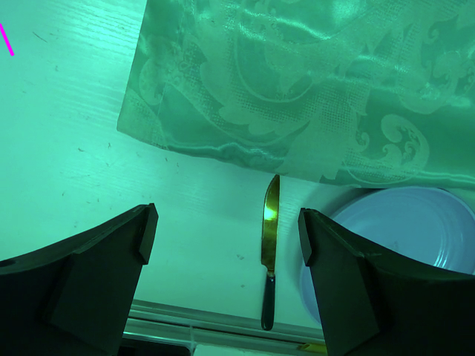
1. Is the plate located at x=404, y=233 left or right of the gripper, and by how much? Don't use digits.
Right: nineteen centimetres
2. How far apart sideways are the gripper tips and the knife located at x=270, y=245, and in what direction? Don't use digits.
Right: four centimetres
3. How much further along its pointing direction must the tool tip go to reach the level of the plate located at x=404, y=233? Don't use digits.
Eight centimetres
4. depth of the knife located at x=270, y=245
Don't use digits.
Thirty-one centimetres
